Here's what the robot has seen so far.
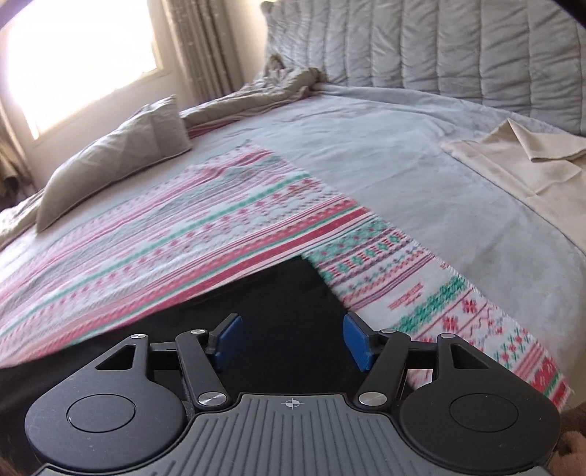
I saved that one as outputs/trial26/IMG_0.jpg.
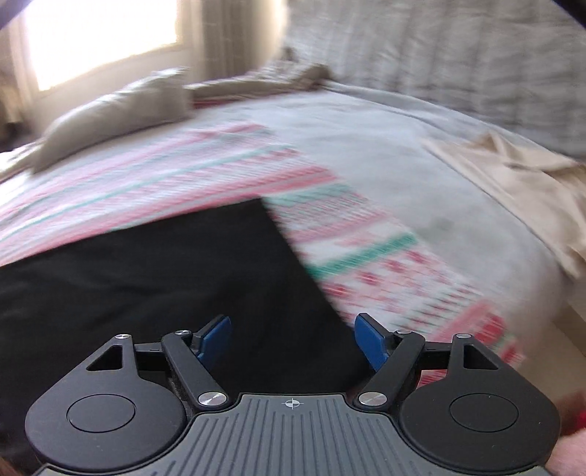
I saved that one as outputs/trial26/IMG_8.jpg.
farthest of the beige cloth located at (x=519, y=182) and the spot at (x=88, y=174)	The spot at (x=88, y=174).
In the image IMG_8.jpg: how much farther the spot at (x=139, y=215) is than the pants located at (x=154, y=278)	83 millimetres.
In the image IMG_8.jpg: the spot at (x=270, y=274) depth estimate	227 millimetres.
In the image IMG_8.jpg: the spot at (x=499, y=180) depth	346 millimetres.
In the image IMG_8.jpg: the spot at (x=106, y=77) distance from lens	1500 millimetres.
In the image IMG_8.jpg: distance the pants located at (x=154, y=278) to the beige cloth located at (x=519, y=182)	536 millimetres.
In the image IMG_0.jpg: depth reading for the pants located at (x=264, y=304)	251 millimetres.
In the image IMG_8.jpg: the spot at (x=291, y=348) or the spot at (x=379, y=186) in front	The spot at (x=291, y=348).
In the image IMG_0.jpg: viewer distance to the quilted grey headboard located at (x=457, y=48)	459 millimetres.
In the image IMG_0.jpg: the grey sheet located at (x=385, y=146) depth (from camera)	484 millimetres.
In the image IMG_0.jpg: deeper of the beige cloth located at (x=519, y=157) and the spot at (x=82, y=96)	The spot at (x=82, y=96).
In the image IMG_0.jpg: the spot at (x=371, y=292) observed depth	238 millimetres.
